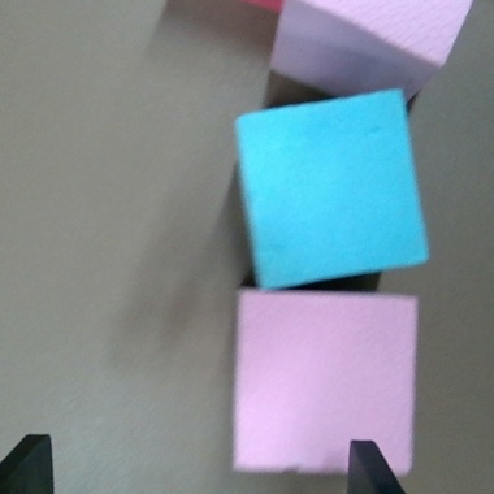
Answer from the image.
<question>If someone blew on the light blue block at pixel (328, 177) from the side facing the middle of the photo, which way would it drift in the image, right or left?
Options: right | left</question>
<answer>right</answer>
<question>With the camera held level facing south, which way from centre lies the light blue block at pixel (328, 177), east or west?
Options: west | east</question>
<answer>west</answer>
